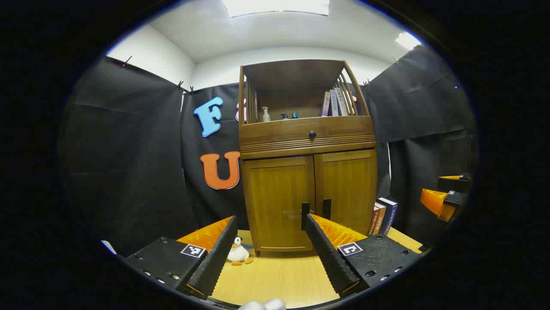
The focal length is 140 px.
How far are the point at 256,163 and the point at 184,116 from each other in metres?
0.874

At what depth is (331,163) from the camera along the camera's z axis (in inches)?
17.96

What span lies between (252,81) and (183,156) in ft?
2.544

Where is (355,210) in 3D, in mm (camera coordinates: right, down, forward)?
(330, 243, 443)

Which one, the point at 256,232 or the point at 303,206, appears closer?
the point at 303,206

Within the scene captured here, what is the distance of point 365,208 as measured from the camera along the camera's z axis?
436 mm

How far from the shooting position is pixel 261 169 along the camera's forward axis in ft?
1.597

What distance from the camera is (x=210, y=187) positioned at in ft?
2.914

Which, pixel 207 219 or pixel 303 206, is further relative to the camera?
pixel 207 219

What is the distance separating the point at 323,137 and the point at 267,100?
53.0 centimetres

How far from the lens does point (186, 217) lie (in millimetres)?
764

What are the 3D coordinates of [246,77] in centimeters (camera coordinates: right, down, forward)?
(-14.5, -48.3, 61.1)

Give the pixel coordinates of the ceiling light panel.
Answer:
(276, 7)

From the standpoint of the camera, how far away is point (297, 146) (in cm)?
46.7

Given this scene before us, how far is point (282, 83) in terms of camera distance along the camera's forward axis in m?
0.704

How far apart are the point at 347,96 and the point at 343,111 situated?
0.105 m

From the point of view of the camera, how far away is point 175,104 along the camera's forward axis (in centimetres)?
80.0

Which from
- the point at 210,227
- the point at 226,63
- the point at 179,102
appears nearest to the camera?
the point at 210,227
